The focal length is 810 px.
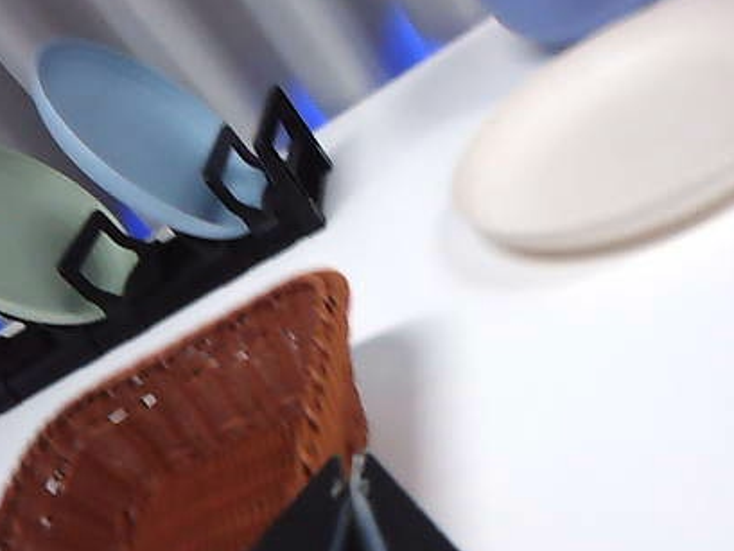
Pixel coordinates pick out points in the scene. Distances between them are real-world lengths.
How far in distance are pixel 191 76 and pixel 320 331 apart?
515mm

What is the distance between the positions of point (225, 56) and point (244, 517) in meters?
0.555

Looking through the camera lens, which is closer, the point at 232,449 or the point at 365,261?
the point at 232,449

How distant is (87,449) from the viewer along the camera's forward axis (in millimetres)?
398

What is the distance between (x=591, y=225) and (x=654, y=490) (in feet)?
0.429

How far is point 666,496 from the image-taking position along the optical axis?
0.262 meters

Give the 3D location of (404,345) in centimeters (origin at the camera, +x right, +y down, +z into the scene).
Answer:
(2.0, 3.6, 41.7)

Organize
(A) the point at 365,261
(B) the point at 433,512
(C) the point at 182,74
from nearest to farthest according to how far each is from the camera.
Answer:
1. (B) the point at 433,512
2. (A) the point at 365,261
3. (C) the point at 182,74

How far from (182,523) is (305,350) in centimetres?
9.8

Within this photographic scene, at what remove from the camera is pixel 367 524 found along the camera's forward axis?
0.339ft

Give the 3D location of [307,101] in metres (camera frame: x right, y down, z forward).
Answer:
(-0.059, -0.173, 0.816)

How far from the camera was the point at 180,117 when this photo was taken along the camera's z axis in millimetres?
684

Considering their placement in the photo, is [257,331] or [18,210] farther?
[18,210]

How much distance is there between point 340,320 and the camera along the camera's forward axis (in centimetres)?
33.7

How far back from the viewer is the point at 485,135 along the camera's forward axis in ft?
1.625

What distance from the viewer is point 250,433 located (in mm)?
397

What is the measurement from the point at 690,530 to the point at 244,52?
0.661m

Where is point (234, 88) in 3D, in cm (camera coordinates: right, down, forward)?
(-12.9, -18.1, 79.7)

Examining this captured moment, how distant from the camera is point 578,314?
35.7cm

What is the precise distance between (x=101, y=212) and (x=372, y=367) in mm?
386

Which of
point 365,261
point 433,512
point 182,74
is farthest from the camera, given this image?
point 182,74

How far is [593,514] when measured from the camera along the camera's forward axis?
27.1cm

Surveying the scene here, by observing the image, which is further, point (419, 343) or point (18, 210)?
point (18, 210)
